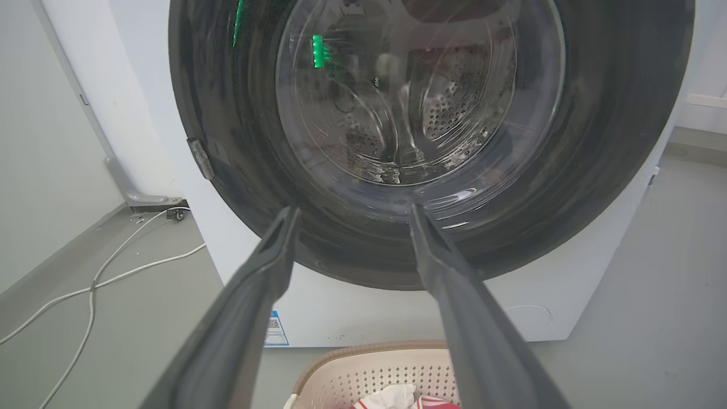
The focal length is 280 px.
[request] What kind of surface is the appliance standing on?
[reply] It stands on a smooth grey floor.
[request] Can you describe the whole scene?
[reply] A white washing machine with a large, dark-rimmed round door fills most of the view, and a metal drum with holes can be seen through the glass. A beige basket with some white and red fabric sits at the bottom, between two dark gripper fingers. Pale cables run across the grey floor on the left.
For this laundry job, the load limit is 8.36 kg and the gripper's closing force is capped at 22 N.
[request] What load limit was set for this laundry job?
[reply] The load limit is 8.36 kg.
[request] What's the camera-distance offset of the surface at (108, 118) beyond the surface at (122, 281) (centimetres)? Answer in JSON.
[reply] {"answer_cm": 13.0}
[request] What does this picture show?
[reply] A two-fingered gripper is in front of a white front-loading washing machine with a dark round door, with a laundry basket below it.
